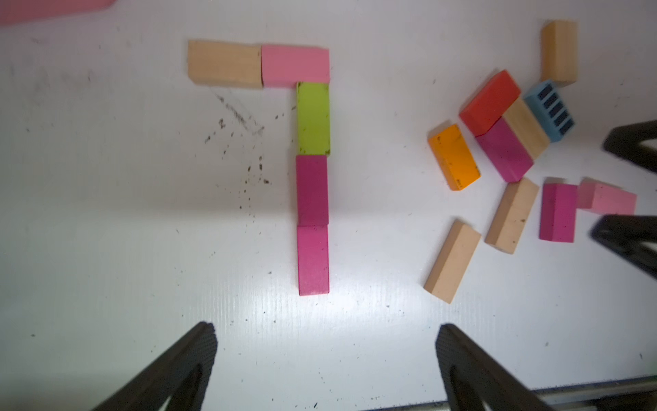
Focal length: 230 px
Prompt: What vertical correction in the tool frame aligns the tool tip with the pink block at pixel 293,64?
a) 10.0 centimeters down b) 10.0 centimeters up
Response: b

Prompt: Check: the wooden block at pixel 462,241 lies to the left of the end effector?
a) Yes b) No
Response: b

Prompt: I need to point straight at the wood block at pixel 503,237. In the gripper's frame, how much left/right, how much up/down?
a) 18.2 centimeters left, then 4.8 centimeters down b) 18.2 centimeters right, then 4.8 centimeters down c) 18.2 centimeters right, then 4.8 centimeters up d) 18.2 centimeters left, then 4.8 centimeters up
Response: b

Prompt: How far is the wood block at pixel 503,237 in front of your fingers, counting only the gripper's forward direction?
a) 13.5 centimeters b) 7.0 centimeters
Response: a

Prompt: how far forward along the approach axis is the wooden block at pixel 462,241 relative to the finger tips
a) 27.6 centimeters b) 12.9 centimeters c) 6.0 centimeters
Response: b

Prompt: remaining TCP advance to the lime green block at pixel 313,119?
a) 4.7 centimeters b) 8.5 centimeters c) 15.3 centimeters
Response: c

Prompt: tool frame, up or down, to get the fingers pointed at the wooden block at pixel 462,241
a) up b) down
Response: b

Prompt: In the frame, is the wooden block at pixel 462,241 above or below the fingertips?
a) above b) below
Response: a

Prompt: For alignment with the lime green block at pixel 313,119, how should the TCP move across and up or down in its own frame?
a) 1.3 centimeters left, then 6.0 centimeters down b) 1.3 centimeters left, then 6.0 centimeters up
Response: b

